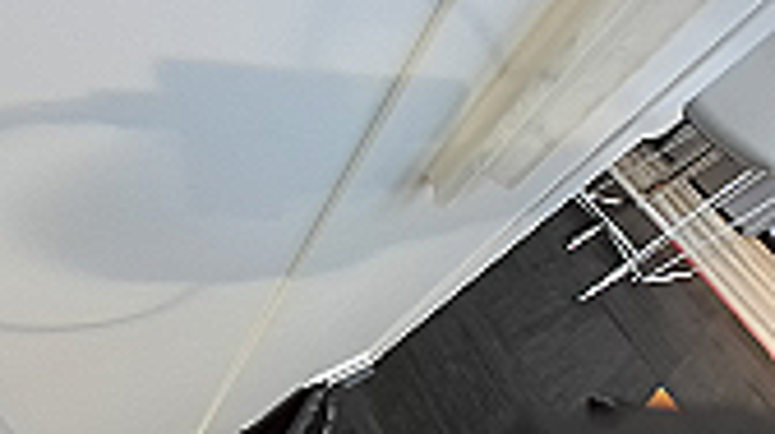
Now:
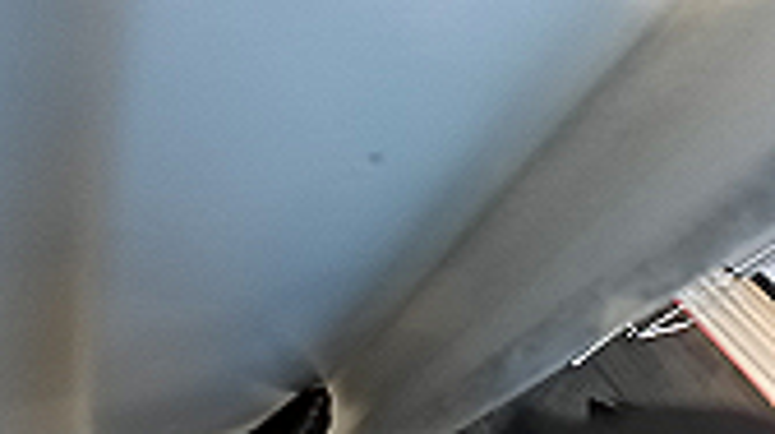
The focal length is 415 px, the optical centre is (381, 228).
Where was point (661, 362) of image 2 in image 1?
[662, 304]
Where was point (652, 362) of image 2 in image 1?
[654, 304]
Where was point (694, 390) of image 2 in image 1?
[691, 330]
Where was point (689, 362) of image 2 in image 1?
[689, 307]
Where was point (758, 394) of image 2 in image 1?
[752, 338]
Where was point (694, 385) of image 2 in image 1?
[691, 326]
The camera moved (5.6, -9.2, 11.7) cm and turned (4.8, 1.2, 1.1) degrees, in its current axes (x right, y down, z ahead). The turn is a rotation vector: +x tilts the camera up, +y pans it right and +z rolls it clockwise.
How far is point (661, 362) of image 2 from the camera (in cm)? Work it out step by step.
In image 1: (662, 304)
Lens distortion: small
Corrected for the turn = (662, 304) rotated by (-4.8, -1.2, -1.1) degrees = (656, 334)
Shift in y = 334 − 362 = -28 px
Pixels from centre = 334 − 228 = 106 px
Depth = (focal length × move down − pixels from centre × move ahead) ÷ shift = (415 × (-9.2) − 106 × 11.7) ÷ (-28) = (-3818 − 1240.2) ÷ (-28) = -5058.2 ÷ (-28) = 180.7 cm
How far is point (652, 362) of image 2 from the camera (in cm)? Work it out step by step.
In image 1: (654, 304)
Lens distortion: small
Corrected for the turn = (654, 304) rotated by (-4.8, -1.2, -1.1) degrees = (648, 334)
Shift in y = 334 − 362 = -28 px
Pixels from centre = 334 − 228 = 106 px
Depth = (focal length × move down − pixels from centre × move ahead) ÷ shift = (415 × (-9.2) − 106 × 11.7) ÷ (-28) = (-3818 − 1240.2) ÷ (-28) = -5058.2 ÷ (-28) = 180.7 cm
